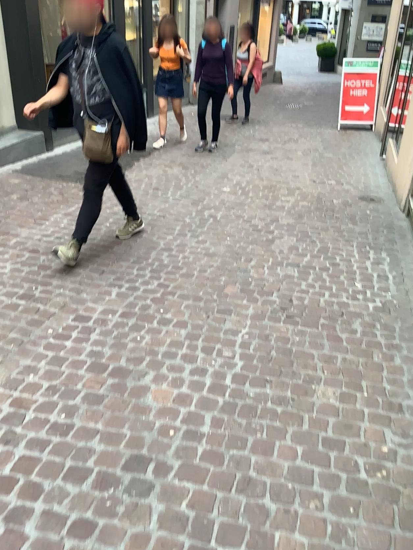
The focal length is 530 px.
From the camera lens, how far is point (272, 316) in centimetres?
305

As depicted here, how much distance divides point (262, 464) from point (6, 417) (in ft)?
3.51

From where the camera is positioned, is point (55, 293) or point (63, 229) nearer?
point (55, 293)

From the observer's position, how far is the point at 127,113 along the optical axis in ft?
11.1

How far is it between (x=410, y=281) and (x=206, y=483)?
2.28m

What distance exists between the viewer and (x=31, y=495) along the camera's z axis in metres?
1.81

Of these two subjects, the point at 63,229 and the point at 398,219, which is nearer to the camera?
the point at 63,229

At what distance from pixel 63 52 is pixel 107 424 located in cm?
254

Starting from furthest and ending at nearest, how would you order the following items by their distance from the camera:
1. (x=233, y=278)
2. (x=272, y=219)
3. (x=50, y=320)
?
(x=272, y=219) > (x=233, y=278) > (x=50, y=320)

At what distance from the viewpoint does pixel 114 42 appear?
3341mm

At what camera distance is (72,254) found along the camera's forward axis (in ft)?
11.8

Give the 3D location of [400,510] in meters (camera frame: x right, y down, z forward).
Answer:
(0.66, 0.80, 1.77)

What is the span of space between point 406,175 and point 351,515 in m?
3.84

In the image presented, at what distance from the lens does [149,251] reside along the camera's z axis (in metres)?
3.89

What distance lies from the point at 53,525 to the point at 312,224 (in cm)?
340

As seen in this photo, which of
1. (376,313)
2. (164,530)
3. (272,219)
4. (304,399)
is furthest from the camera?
(272,219)

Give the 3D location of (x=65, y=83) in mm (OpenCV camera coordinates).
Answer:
(-937, -1269, 3513)

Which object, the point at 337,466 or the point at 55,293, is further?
the point at 55,293

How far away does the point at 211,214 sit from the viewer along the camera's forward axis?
15.4 feet

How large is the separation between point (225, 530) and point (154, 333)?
51.3 inches

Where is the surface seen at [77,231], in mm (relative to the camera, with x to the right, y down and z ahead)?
(-872, -291, 3580)

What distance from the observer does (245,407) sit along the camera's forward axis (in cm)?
228

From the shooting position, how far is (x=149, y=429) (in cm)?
214
